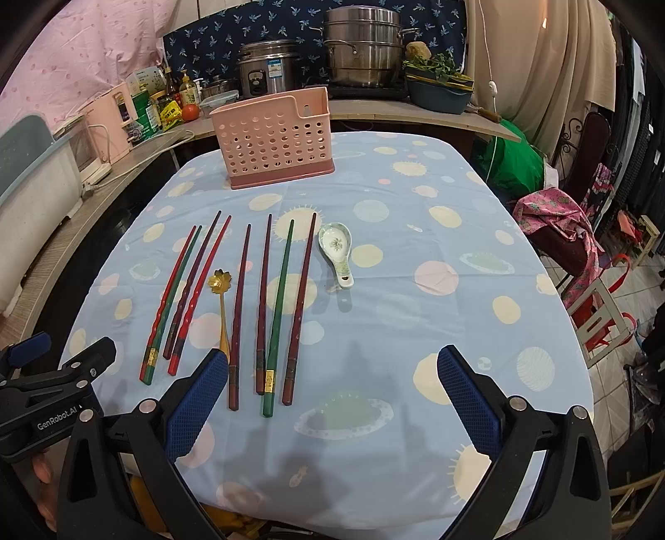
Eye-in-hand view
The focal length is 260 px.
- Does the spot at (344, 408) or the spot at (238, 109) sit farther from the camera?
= spot at (238, 109)
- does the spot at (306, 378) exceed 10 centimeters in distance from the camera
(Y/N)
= Y
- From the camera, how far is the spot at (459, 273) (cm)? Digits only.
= 25.8
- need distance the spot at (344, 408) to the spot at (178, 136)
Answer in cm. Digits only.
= 79.1
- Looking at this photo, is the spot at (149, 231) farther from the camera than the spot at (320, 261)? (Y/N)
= Y
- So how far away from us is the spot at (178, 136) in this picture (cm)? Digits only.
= 56.6
